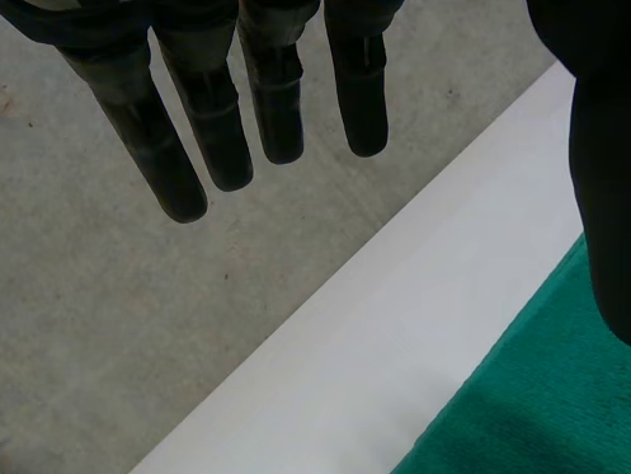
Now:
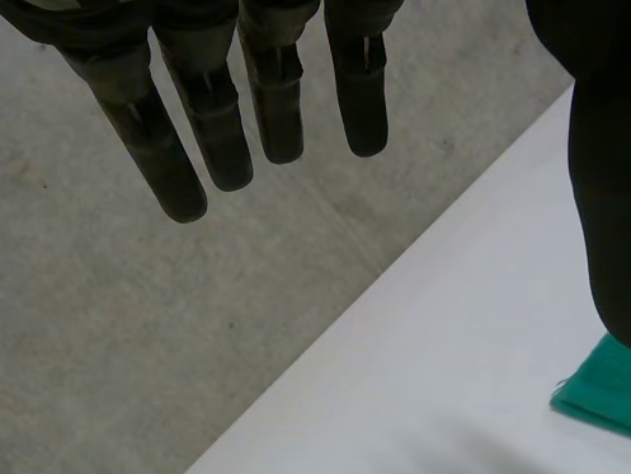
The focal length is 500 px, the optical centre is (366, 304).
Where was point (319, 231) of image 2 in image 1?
[317, 181]
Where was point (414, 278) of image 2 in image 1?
[415, 230]
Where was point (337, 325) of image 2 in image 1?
[334, 279]
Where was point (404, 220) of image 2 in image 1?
[406, 172]
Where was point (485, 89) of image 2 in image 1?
[494, 36]
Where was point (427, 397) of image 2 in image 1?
[426, 341]
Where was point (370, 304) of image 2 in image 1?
[369, 257]
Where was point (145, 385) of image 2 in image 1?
[137, 335]
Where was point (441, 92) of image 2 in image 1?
[447, 37]
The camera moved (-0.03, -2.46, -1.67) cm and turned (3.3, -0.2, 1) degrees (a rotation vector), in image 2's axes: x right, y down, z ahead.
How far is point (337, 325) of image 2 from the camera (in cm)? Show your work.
Match in image 1: (334, 279)
Lens distortion: small
Corrected for the turn = (334, 279) rotated by (-3.3, 0.2, -1) degrees = (336, 308)
Disparity in y = 308 − 325 = -17 px
Pixels from centre = 308 − 304 = 4 px
Depth = (focal length × move down − pixels from centre × move ahead) ÷ disparity = (500 × (-2.46) − 4 × (-1.67)) ÷ (-17) = (-1230 − (-6.68)) ÷ (-17) = -1223.32 ÷ (-17) = 72.0 cm
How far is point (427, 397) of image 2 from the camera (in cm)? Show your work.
Match in image 1: (426, 341)
Lens distortion: small
Corrected for the turn = (426, 341) rotated by (-3.3, 0.2, -1) degrees = (429, 369)
Disparity in y = 369 − 397 = -28 px
Pixels from centre = 369 − 304 = 65 px
Depth = (focal length × move down − pixels from centre × move ahead) ÷ disparity = (500 × (-2.46) − 65 × (-1.67)) ÷ (-28) = (-1230 − (-108.55)) ÷ (-28) = -1121.45 ÷ (-28) = 40.1 cm
